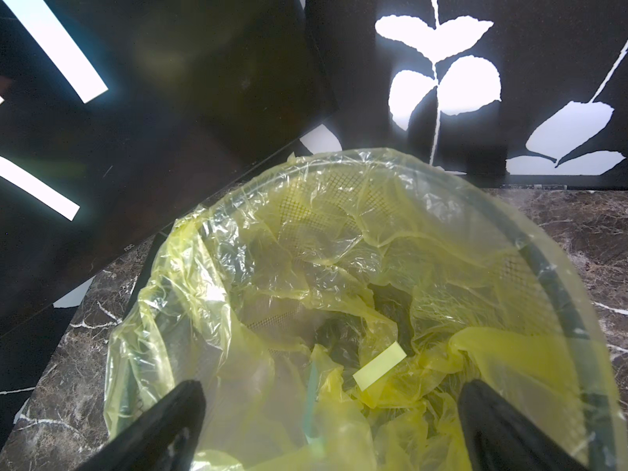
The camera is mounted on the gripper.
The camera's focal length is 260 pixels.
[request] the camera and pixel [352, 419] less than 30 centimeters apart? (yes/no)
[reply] yes
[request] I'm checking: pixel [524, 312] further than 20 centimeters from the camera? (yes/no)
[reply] no
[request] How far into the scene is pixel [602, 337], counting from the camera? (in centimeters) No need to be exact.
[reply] Approximately 10 centimeters.
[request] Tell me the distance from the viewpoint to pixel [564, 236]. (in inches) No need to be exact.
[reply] Roughly 14 inches.
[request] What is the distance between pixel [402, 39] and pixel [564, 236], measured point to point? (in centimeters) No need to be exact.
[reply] I get 33 centimeters.
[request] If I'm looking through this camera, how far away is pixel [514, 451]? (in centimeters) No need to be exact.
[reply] Depth: 6 centimeters.
